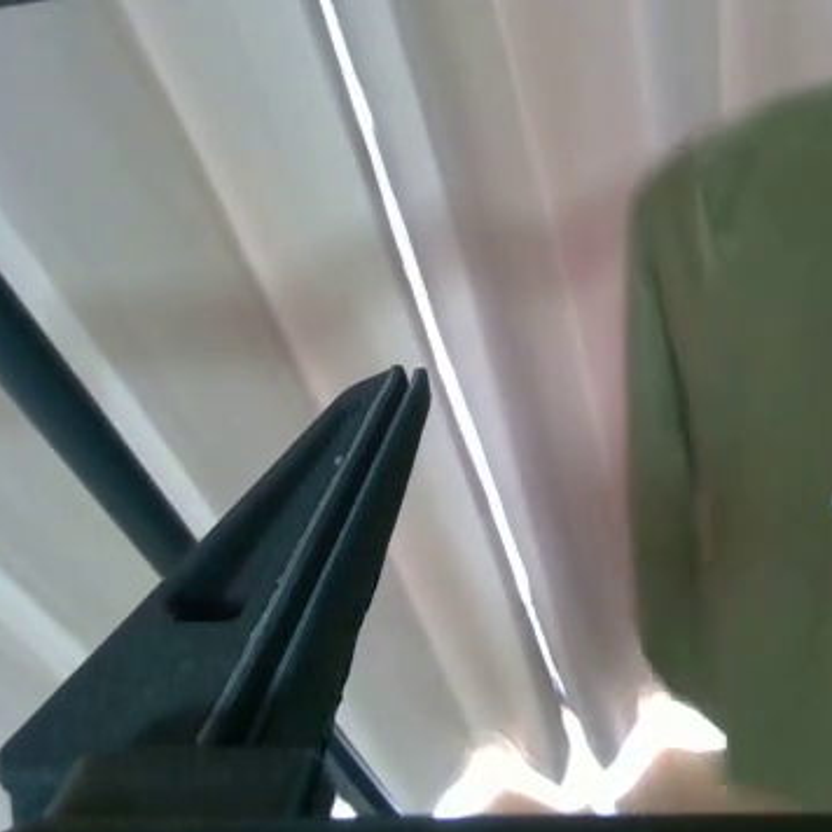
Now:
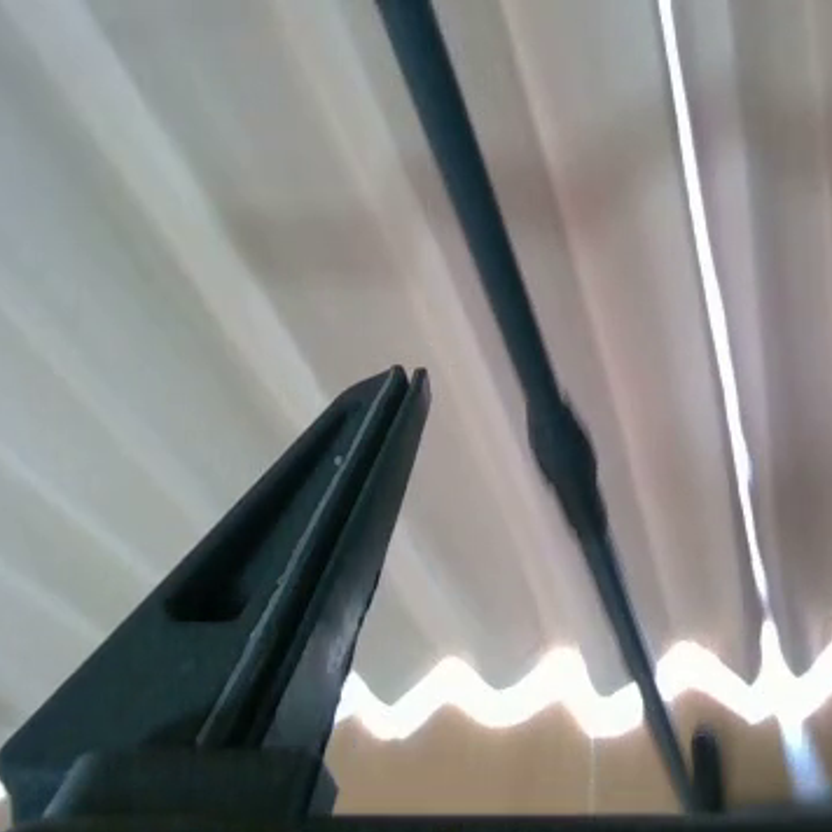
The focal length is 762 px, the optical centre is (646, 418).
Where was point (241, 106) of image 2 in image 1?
out of view
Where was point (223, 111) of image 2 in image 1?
out of view
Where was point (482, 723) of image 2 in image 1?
out of view
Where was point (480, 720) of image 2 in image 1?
out of view
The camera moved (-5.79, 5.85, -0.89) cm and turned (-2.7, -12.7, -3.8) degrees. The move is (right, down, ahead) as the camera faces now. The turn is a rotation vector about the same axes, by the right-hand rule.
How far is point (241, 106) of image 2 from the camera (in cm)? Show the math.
Same point in image 1: out of view, so can't triangulate
Depth by eye ~ 45.4 cm
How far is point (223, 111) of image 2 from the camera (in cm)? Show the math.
Same point in image 1: out of view, so can't triangulate
Depth by eye ~ 45.6 cm
